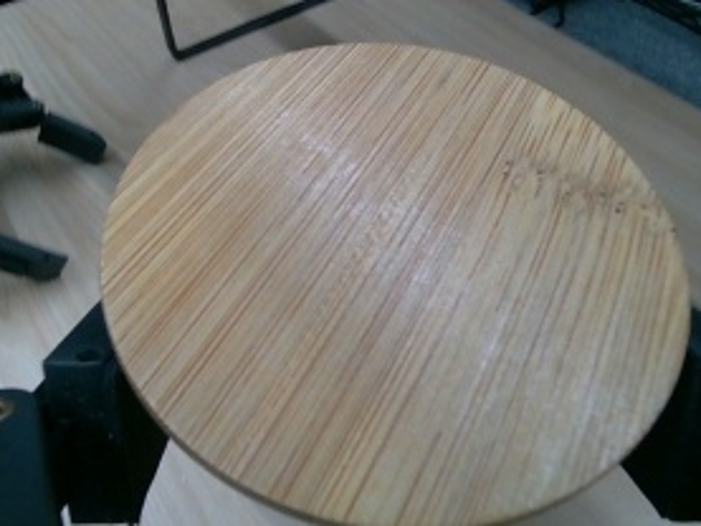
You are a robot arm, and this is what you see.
pixel <337, 347> depth (from camera) (centimetres): 7
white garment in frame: no
depth of pixel <110, 46> (centimetres): 47
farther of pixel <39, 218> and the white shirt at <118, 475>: not found
pixel of the round bamboo lid: <390, 276>
